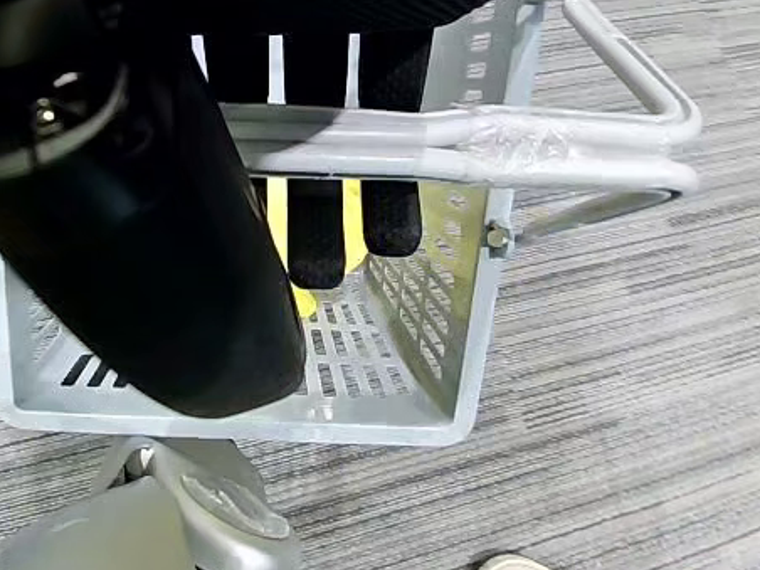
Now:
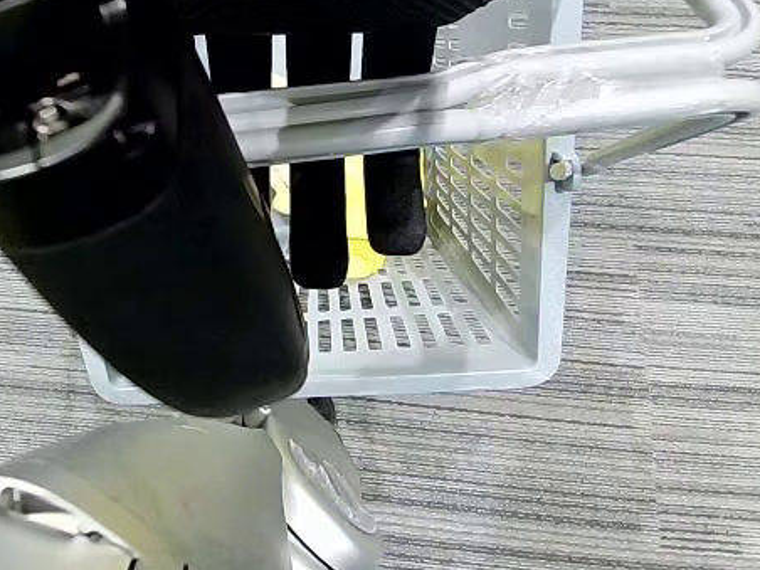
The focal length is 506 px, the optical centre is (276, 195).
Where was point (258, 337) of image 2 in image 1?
on the gripper
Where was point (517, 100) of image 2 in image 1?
moved
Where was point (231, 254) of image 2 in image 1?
on the gripper
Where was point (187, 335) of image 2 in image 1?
on the gripper
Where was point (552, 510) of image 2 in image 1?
hidden
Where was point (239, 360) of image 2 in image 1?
on the gripper
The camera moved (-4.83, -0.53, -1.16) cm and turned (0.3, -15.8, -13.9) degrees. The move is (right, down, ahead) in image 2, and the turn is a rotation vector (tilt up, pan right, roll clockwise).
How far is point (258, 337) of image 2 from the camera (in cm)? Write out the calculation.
Same point in image 1: it moves with the camera, so can't triangulate
Estimated depth ≈ 7.2 cm
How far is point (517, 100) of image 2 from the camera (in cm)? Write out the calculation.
Same point in image 1: it moved, so can't triangulate
Estimated depth ≈ 9.5 cm
